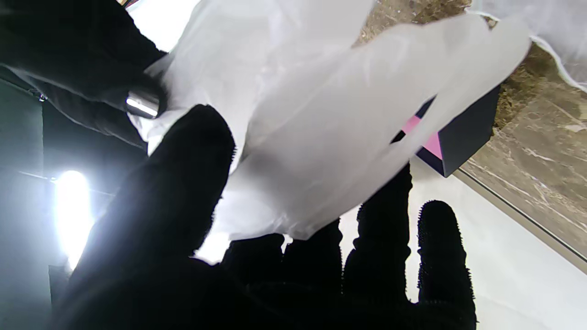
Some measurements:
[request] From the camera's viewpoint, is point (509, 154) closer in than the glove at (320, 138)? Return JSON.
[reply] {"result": false}
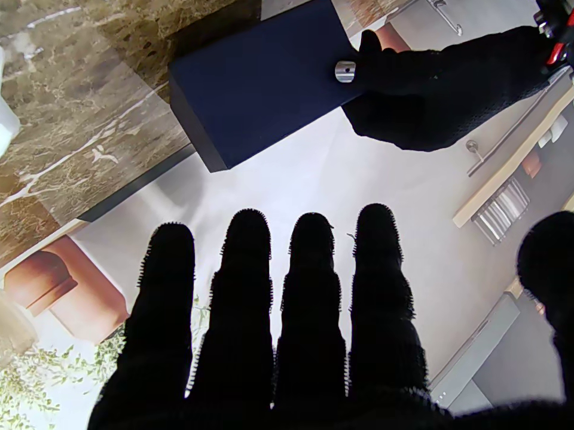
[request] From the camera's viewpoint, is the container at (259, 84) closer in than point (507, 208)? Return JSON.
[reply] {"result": true}
